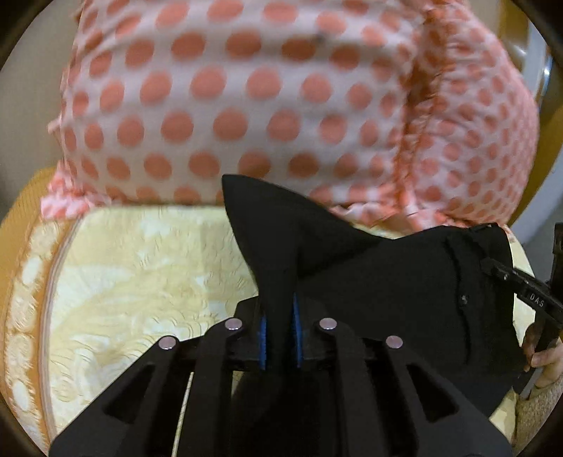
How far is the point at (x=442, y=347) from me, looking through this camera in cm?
13 centimeters

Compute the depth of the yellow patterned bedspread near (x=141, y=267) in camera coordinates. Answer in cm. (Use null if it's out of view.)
16 centimeters

